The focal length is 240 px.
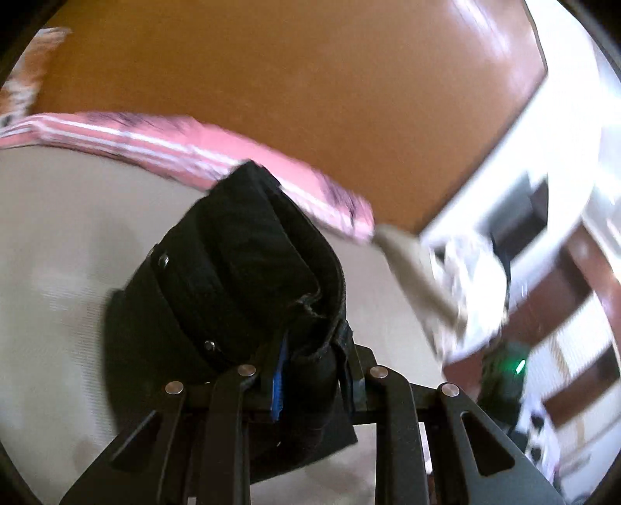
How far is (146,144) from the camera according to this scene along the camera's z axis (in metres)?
0.31

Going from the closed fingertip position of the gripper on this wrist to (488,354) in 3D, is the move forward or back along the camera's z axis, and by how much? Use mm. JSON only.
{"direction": "forward", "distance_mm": 86}

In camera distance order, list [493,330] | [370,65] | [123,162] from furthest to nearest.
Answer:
[493,330] > [370,65] > [123,162]

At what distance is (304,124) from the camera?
0.55 metres

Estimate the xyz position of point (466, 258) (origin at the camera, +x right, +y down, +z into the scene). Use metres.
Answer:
(0.829, -0.024, 1.101)

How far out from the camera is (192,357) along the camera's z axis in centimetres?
12.4

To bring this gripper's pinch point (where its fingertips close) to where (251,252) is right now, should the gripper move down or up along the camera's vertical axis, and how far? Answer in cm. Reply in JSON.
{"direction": "up", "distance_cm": 4.0}

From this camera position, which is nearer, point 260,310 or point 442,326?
point 260,310

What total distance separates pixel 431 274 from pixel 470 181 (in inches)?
17.12

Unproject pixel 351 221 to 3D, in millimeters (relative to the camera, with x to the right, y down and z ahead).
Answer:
(107, -114, 643)

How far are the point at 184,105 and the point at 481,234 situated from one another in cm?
154.9

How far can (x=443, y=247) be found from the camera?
1128 millimetres

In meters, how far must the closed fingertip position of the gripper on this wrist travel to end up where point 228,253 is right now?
0.06

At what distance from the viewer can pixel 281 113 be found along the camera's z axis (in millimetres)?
515

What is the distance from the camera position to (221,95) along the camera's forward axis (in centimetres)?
43.5

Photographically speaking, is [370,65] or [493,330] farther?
[493,330]

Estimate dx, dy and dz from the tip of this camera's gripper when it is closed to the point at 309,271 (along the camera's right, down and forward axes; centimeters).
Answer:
(-0.1, -3.0, -0.9)

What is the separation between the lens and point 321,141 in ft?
1.97

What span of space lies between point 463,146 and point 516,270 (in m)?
1.31

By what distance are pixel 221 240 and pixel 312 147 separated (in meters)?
0.57

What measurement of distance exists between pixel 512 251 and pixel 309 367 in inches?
70.63

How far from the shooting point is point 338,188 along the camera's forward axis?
63.5cm

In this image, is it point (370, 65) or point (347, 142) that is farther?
point (347, 142)

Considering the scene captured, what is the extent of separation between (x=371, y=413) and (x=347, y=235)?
619 millimetres

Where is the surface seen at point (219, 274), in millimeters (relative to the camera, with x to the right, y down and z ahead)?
(-54, 6, 132)

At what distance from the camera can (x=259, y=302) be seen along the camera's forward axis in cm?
12.4

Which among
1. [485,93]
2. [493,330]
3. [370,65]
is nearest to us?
[370,65]
